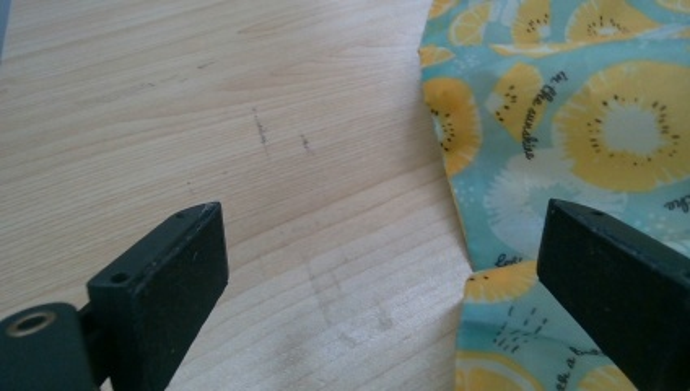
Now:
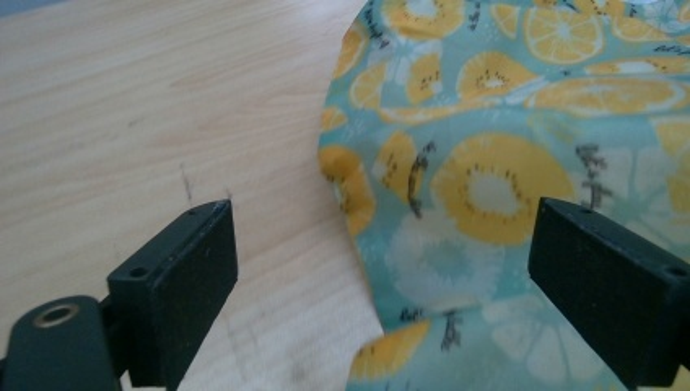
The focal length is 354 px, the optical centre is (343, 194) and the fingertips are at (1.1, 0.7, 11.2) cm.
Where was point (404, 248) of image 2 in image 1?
[507, 191]
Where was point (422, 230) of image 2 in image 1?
[530, 172]
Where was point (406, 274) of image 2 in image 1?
[506, 218]
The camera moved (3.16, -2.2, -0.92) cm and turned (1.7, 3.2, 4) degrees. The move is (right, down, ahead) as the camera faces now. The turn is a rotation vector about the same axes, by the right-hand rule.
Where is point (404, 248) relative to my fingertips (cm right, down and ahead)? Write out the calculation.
Same point in image 1: (507, 191)
Lens distortion: small
With the camera's turn undone = (507, 191) rotated by (-1.7, -3.2, -4) degrees = (483, 191)
Disparity in x = 483 - 404 = 79 px
Pixels from centre = 483 - 343 = 140 px
Depth = (focal length * move right - pixels from centre * move ahead) / disparity = (354 * 3.16 - 140 * (-0.92)) / 79 = (1118.64 - (-128.8)) / 79 = 1247.44 / 79 = 15.8 cm
Right of the camera = (x - centre x) * depth / focal length = (404 - 343) * 15.8 / 354 = 2.7 cm
Down from the camera = (y - centre y) * depth / focal length = (248 - 194) * 15.8 / 354 = 2.4 cm
From the fingertips = (right, down, depth) - fingertips = (2.7, 2.4, 15.8) - (1.1, 0.7, 11.2) = (1.6, 1.7, 4.6) cm
If I closed now, would that point be between the fingertips? no
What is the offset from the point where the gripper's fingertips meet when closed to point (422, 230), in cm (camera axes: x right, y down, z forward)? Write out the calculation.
Same point in image 1: (530, 172)
Lens distortion: small
With the camera's turn undone = (530, 172) rotated by (-1.7, -3.2, -4) degrees = (504, 171)
Disparity in x = 504 - 422 = 82 px
Pixels from centre = 504 - 343 = 161 px
Depth = (focal length * move right - pixels from centre * move ahead) / disparity = (354 * 3.16 - 161 * (-0.92)) / 82 = (1118.64 - (-148.12)) / 82 = 1266.76 / 82 = 15.4 cm
Right of the camera = (x - centre x) * depth / focal length = (422 - 343) * 15.4 / 354 = 3.4 cm
Down from the camera = (y - centre y) * depth / focal length = (230 - 194) * 15.4 / 354 = 1.6 cm
From the fingertips = (right, down, depth) - fingertips = (3.4, 1.6, 15.4) - (1.1, 0.7, 11.2) = (2.3, 0.9, 4.2) cm
If I closed now, would that point be between the fingertips? no
